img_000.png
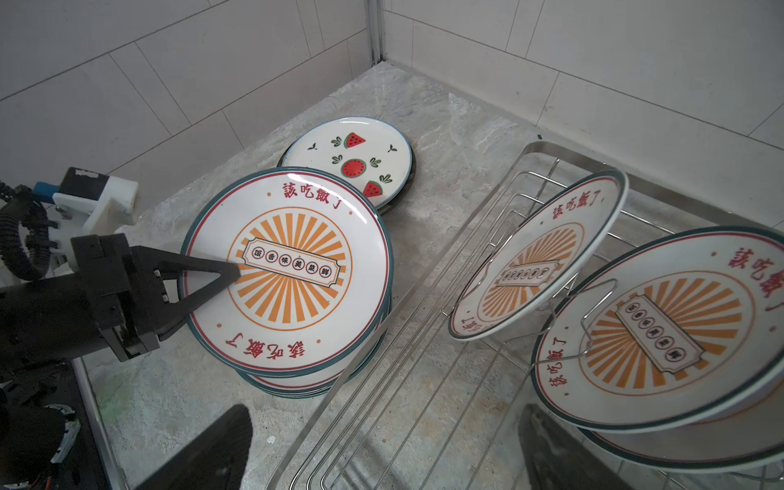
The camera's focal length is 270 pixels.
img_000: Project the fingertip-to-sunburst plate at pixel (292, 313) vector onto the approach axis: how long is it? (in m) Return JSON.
{"result_m": 0.161}
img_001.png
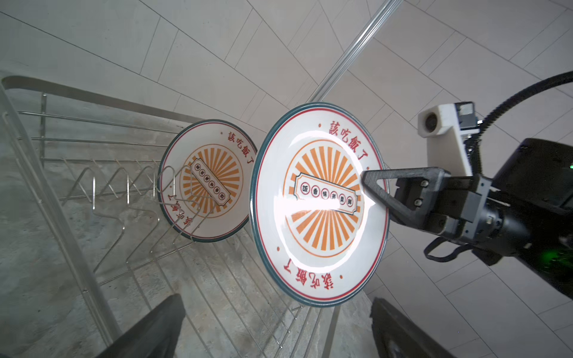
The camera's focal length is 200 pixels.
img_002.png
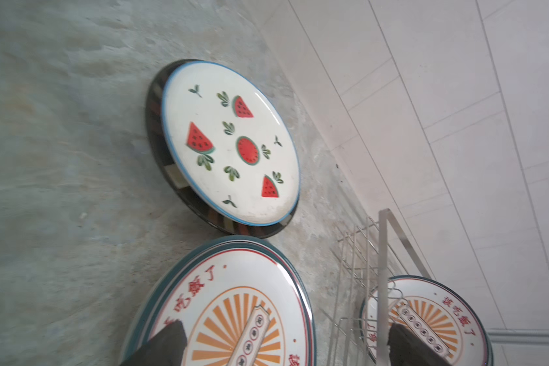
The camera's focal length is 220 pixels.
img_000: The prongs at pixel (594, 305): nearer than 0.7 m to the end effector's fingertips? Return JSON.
{"result": true}
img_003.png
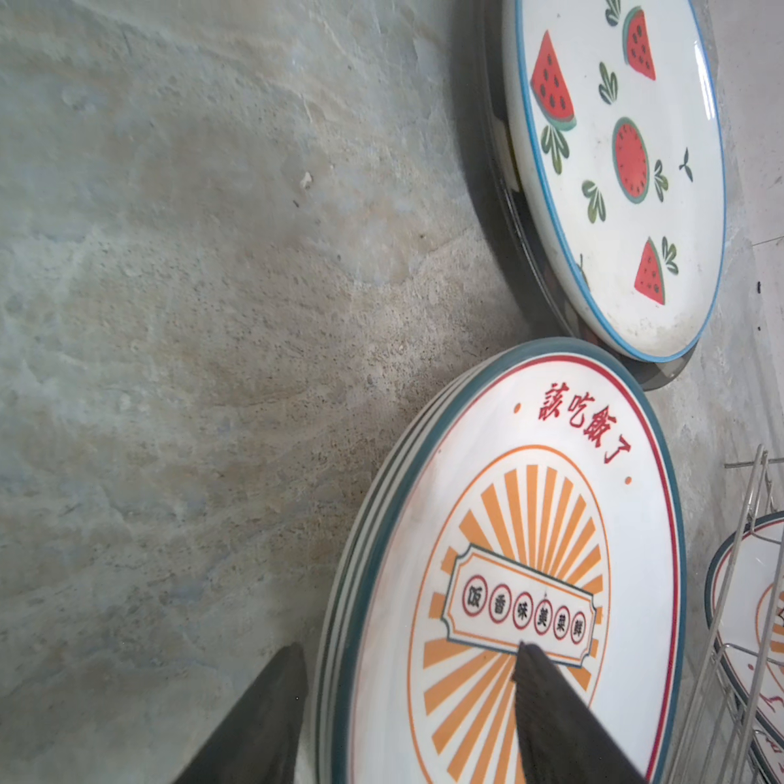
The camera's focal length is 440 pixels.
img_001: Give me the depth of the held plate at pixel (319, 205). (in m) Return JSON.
{"result_m": 0.203}
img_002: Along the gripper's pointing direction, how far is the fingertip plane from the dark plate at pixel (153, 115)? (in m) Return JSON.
{"result_m": 0.158}
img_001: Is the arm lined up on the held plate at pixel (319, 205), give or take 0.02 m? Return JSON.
{"result": false}
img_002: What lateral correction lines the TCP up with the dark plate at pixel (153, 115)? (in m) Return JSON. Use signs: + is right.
{"right_m": -0.121}
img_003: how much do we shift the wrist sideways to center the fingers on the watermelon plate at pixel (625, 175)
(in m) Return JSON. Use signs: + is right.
{"right_m": 0.116}
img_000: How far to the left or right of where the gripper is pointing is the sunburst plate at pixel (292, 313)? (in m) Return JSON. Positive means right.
{"right_m": -0.081}
